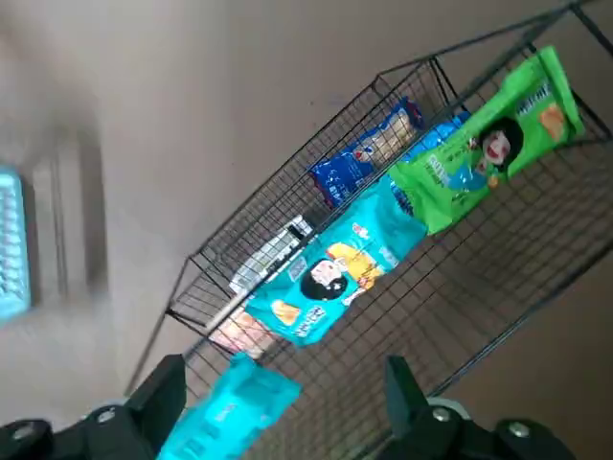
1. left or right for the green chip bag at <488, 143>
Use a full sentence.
For alignment with the green chip bag at <488, 143>, the direction of travel is right.
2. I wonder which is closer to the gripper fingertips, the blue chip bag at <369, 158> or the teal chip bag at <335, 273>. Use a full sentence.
Weighing the blue chip bag at <369, 158> against the teal chip bag at <335, 273>, the one closer to the hand is the teal chip bag.
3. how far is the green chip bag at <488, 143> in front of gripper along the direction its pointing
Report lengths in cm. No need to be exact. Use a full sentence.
The green chip bag at <488, 143> lies ahead of the gripper tips, along the gripper axis, by 8 cm.
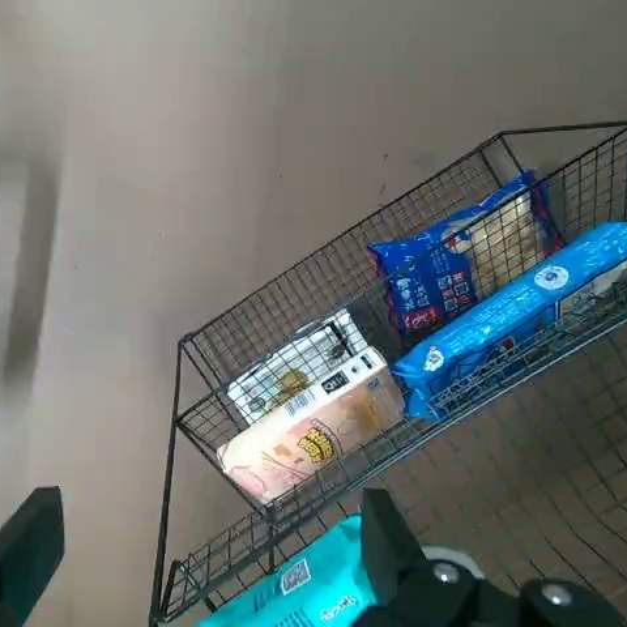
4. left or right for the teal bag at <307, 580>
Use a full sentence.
For alignment with the teal bag at <307, 580>, the direction of travel is right.
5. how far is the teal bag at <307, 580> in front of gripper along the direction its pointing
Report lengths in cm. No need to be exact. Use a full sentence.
The teal bag at <307, 580> lies ahead of the gripper tips, along the gripper axis, by 7 cm.
